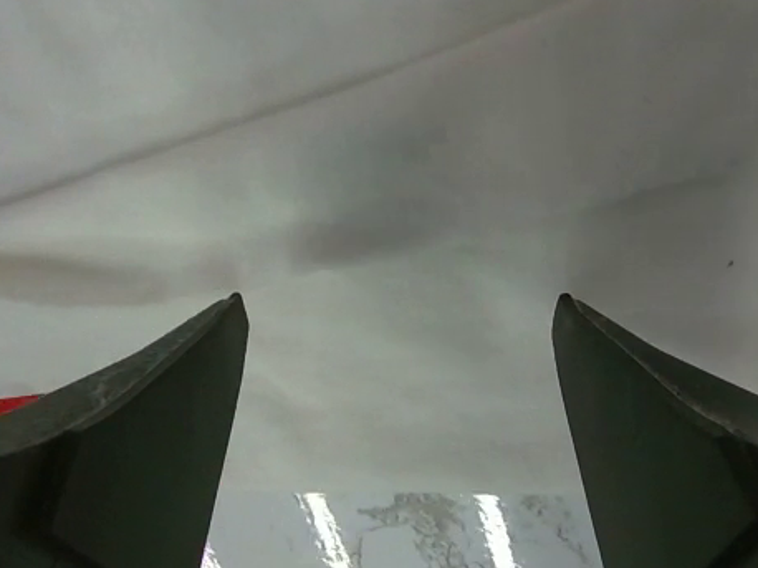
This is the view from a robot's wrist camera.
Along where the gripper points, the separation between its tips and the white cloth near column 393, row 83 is 4.6 centimeters.
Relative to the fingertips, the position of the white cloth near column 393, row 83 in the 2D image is higher.
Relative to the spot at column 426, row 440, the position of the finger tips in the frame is higher.
